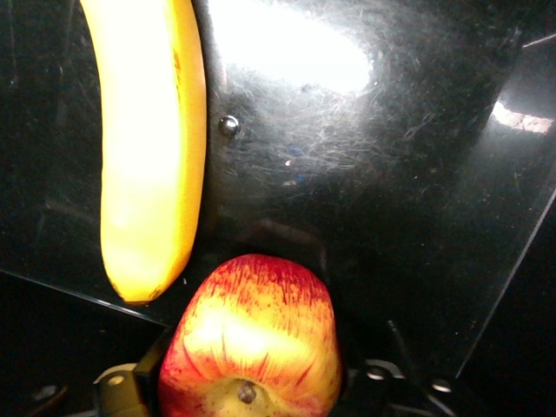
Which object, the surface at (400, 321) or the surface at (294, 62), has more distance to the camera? The more distant is the surface at (400, 321).
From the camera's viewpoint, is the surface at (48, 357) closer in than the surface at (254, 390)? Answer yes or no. No.
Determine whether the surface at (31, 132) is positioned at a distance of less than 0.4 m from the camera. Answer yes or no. Yes.
